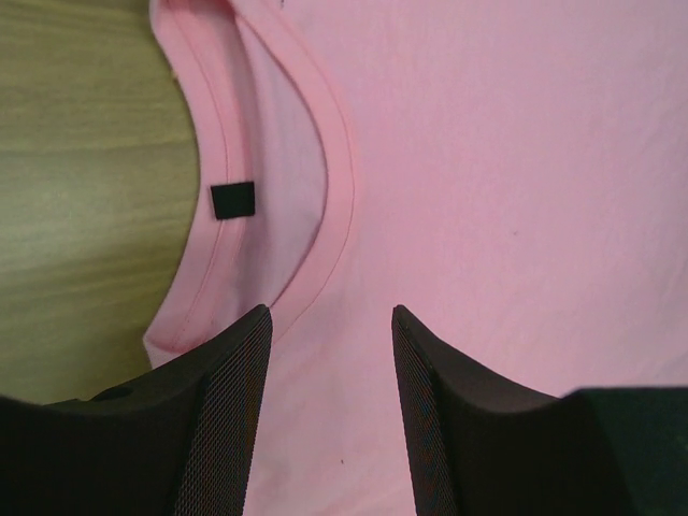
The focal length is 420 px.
A grasp on the small dark label located at (233,201) requires a jaw opening of about 18 mm.
The small dark label located at (233,201) sits 190 mm from the camera.
The camera depth at the round collar located at (334,205) is 216 mm.
